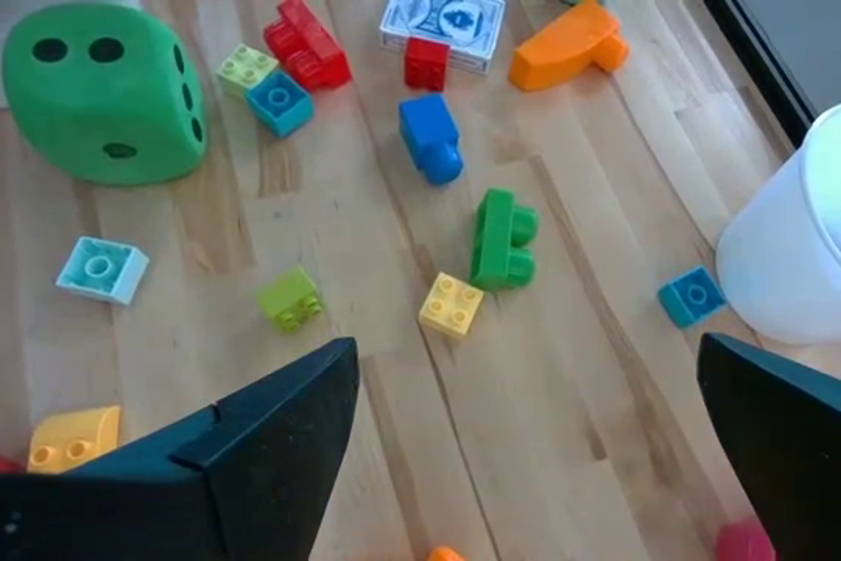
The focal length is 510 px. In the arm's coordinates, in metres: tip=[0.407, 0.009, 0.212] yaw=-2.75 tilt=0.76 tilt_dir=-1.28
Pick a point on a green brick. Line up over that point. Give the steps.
Green brick: at (503, 265)
Spot straight below the gripper: (477, 448)
Offset right in the image ≈ 0.014 m
Offset up in the image ≈ 0.109 m
Image right, in the arm's axes = (cos(yaw), sin(yaw)) = (cos(-2.75), sin(-2.75)) = (-0.924, -0.382)
Image up, in the arm's axes = (-sin(yaw), cos(yaw)) = (0.382, -0.924)
Move = offset right × image right + offset up × image up = 0.014 × (-0.924, -0.382) + 0.109 × (0.382, -0.924) = (0.029, -0.106) m
Target = tip + move = (0.407, 0.009) + (0.029, -0.106) = (0.436, -0.097) m
Distance to move = √(0.029² + (-0.106)²) = 0.110 m
Lined up already (within 0.02 m)? 0.110 ≥ 0.02, so no
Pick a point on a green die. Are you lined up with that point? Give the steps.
Green die: at (102, 86)
Spot straight below the gripper: (477, 448)
Offset right in the image ≈ -0.215 m
Offset up in the image ≈ 0.178 m
Image right, in the arm's axes = (cos(yaw), sin(yaw)) = (cos(-2.75), sin(-2.75)) = (-0.924, -0.382)
Image up, in the arm's axes = (-sin(yaw), cos(yaw)) = (0.382, -0.924)
Move = offset right × image right + offset up × image up = -0.215 × (-0.924, -0.382) + 0.178 × (0.382, -0.924) = (0.267, -0.082) m
Target = tip + move = (0.407, 0.009) + (0.267, -0.082) = (0.674, -0.073) m
Distance to move = √(0.267² + (-0.082)²) = 0.279 m
Lined up (within 0.02 m)? 0.279 ≥ 0.02, so no
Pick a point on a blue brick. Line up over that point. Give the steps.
Blue brick: at (690, 296)
Spot straight below the gripper: (477, 448)
Offset right in the image ≈ 0.145 m
Offset up in the image ≈ 0.100 m
Image right, in the arm's axes = (cos(yaw), sin(yaw)) = (cos(-2.75), sin(-2.75)) = (-0.924, -0.382)
Image up, in the arm's axes = (-sin(yaw), cos(yaw)) = (0.382, -0.924)
Move = offset right × image right + offset up × image up = 0.145 × (-0.924, -0.382) + 0.100 × (0.382, -0.924) = (-0.096, -0.148) m
Target = tip + move = (0.407, 0.009) + (-0.096, -0.148) = (0.311, -0.139) m
Distance to move = √((-0.096)² + (-0.148)²) = 0.176 m
Lined up already (within 0.02 m)? 0.176 ≥ 0.02, so no
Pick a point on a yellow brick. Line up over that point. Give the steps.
Yellow brick: at (452, 303)
Spot straight below the gripper: (477, 448)
Offset right in the image ≈ -0.019 m
Offset up in the image ≈ 0.086 m
Image right, in the arm's axes = (cos(yaw), sin(yaw)) = (cos(-2.75), sin(-2.75)) = (-0.924, -0.382)
Image up, in the arm's axes = (-sin(yaw), cos(yaw)) = (0.382, -0.924)
Move = offset right × image right + offset up × image up = -0.019 × (-0.924, -0.382) + 0.086 × (0.382, -0.924) = (0.050, -0.072) m
Target = tip + move = (0.407, 0.009) + (0.050, -0.072) = (0.457, -0.063) m
Distance to move = √(0.050² + (-0.072)²) = 0.088 m
Lined up already (within 0.02 m)? 0.088 ≥ 0.02, so no
